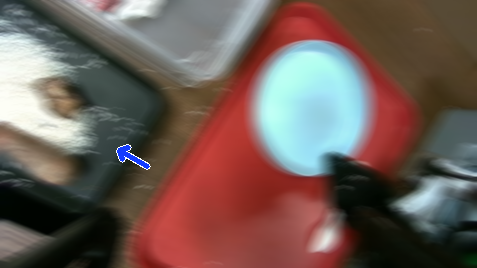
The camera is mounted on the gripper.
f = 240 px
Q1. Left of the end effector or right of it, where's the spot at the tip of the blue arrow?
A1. left

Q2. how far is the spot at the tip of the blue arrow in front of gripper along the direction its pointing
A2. 17.4 centimeters

